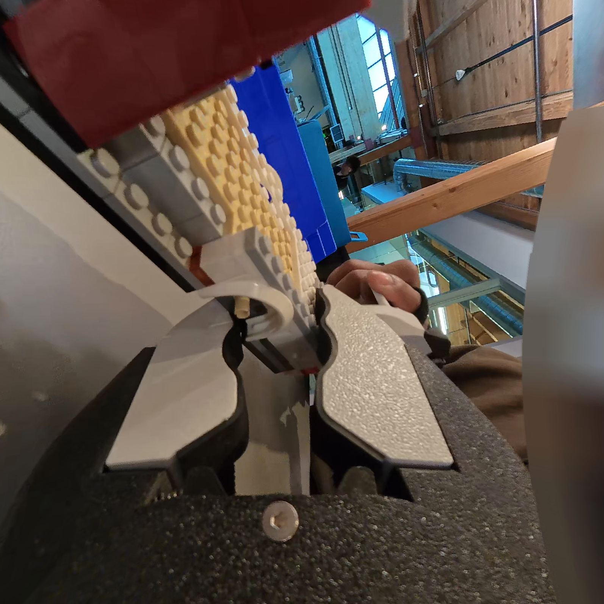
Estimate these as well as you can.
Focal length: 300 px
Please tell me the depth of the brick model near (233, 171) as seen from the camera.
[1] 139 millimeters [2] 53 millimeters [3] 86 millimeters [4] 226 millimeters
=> [3]
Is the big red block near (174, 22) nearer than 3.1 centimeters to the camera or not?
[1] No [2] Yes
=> [1]
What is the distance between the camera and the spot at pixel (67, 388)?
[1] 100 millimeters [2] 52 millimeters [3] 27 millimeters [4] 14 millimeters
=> [1]
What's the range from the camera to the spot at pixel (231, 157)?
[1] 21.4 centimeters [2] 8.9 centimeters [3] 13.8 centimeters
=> [2]
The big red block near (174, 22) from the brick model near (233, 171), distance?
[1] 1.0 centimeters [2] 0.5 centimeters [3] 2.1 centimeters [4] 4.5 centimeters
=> [4]
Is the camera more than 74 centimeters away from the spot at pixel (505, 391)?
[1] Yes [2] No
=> [2]
